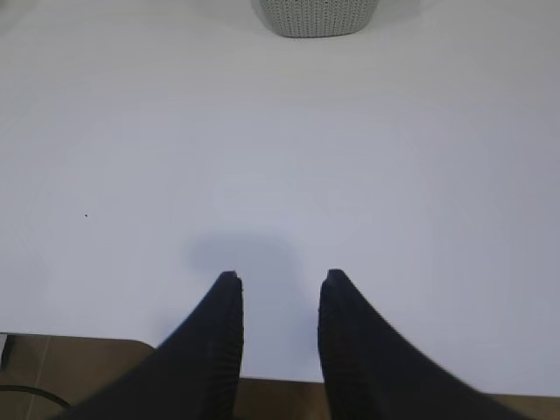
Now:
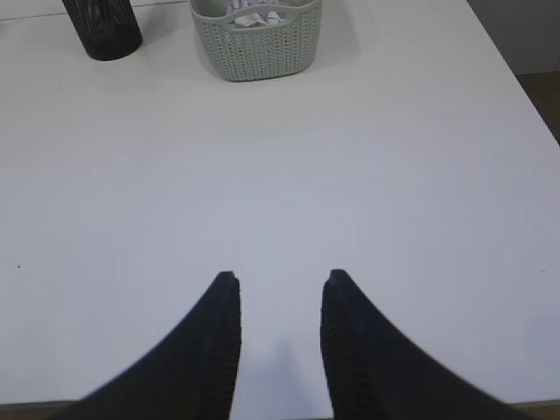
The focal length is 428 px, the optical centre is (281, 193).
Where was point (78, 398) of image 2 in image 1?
[142, 338]
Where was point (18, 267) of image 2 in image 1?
[86, 215]
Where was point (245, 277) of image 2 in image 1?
[286, 249]
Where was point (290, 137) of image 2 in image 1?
[340, 109]
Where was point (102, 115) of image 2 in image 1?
[157, 64]
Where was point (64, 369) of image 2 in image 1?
[130, 312]
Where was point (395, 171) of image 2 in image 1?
[440, 158]
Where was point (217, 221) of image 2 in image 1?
[263, 191]
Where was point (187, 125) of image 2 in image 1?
[239, 84]
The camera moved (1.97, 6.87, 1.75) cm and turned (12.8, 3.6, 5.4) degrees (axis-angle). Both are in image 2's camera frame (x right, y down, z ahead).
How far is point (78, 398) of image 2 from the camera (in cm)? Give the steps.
Match in image 1: (142, 338)
Lens distortion: small
With the camera's turn undone = (142, 338) rotated by (-12.8, -3.6, -5.4) degrees = (115, 477)
Disparity in y = 477 - 398 = 79 px
Pixels from centre = 477 - 193 = 284 px
Depth = (focal length * move down - pixels from centre * move ahead) / disparity = (428 * 6.87 - 284 * 1.75) / 79 = (2940.36 - 497) / 79 = 2443.36 / 79 = 30.9 cm
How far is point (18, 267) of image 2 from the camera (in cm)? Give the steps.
Match in image 1: (86, 215)
Lens distortion: small
With the camera's turn undone = (86, 215) rotated by (-12.8, -3.6, -5.4) degrees = (51, 337)
Disparity in y = 337 - 267 = 70 px
Pixels from centre = 337 - 193 = 144 px
Depth = (focal length * move down - pixels from centre * move ahead) / disparity = (428 * 6.87 - 144 * 1.75) / 70 = (2940.36 - 252) / 70 = 2688.36 / 70 = 38.4 cm
